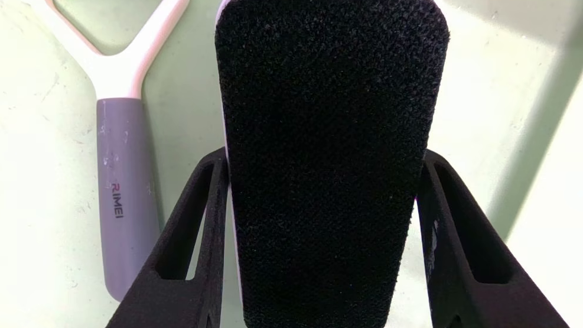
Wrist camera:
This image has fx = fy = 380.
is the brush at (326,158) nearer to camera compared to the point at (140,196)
yes

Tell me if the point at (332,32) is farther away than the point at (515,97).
no

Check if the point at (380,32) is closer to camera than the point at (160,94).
yes

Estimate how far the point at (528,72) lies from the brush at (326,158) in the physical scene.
That's roughly 12 centimetres.

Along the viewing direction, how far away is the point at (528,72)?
I'd say 17 centimetres.

